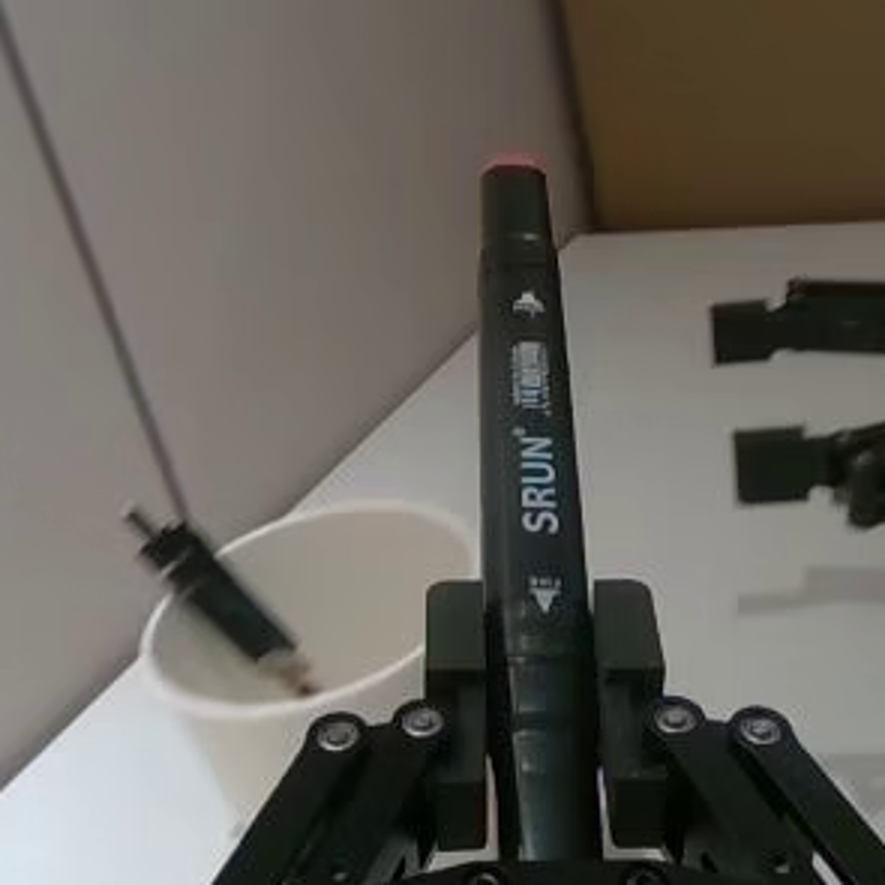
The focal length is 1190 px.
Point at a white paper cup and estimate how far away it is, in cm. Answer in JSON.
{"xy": [340, 571], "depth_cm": 34.4}
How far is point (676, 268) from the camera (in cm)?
78.6
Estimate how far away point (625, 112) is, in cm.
83.5
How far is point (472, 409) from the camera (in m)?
0.65
